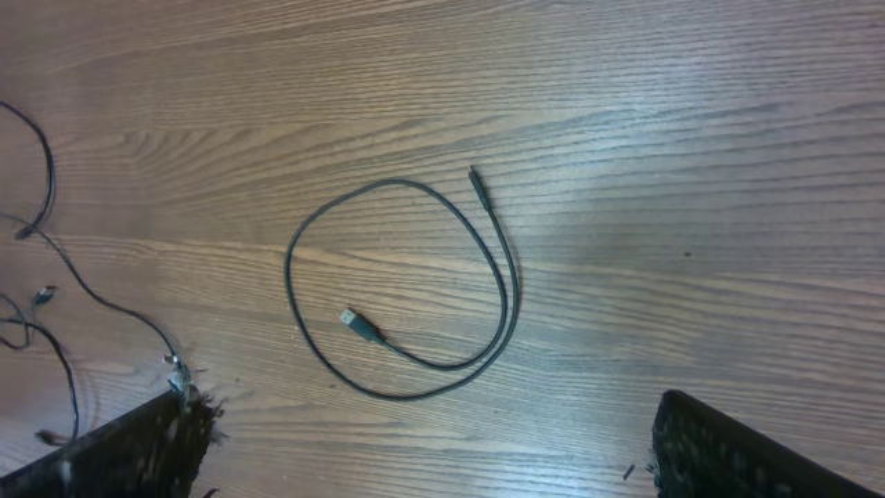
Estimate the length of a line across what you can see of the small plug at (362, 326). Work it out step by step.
True size ~ 4.9 cm
Edges: (342, 312), (384, 341)
Size in pixels = sqrt((384 - 342)**2 + (341 - 312)**2) = 51 px
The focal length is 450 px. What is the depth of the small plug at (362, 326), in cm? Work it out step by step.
Depth = focal length * true size / size in pixels = 450 * 4.9 / 51 = 43.2 cm
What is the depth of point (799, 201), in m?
0.303
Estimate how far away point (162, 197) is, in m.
0.506
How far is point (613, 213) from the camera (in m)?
0.345
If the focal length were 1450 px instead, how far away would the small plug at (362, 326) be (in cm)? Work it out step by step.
Depth = focal length * true size / size in pixels = 1450 * 4.9 / 51 = 139.3 cm
